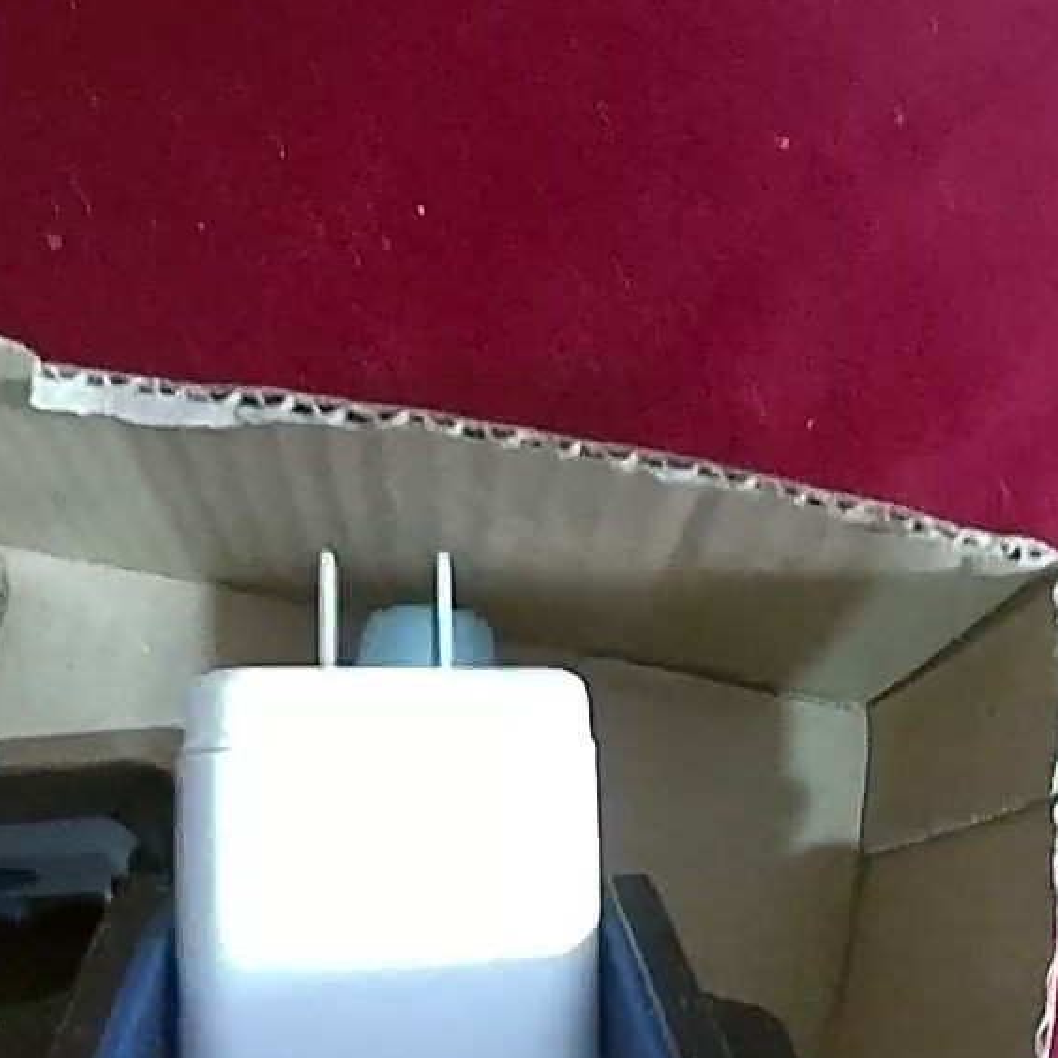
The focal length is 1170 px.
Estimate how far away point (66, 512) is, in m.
0.17
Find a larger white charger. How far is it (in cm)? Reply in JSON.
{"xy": [386, 878], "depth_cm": 10.5}
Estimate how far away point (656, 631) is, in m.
0.16
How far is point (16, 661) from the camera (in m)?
0.19
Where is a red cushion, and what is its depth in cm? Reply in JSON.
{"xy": [490, 70], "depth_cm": 22.7}
